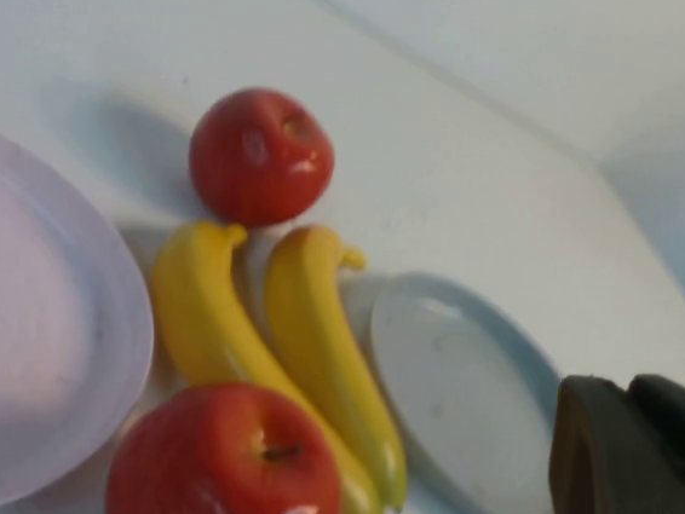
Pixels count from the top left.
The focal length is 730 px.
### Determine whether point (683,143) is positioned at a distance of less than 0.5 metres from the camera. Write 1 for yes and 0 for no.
0

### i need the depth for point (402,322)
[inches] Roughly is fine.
19 inches.

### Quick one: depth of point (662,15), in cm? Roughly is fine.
About 86 centimetres.

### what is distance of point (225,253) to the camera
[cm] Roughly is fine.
35 centimetres.

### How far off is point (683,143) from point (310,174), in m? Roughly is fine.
Somewhere around 0.81 metres.

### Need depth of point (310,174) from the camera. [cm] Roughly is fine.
Around 39 centimetres.

